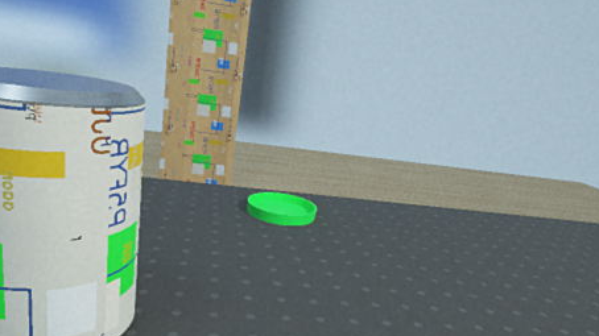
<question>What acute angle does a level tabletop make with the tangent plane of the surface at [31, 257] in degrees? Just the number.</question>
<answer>90</answer>
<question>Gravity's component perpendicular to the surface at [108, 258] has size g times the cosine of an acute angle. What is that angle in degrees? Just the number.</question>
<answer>90</answer>
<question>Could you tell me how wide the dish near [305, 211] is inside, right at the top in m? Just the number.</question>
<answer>0.06</answer>
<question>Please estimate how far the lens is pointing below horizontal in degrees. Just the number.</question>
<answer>13</answer>
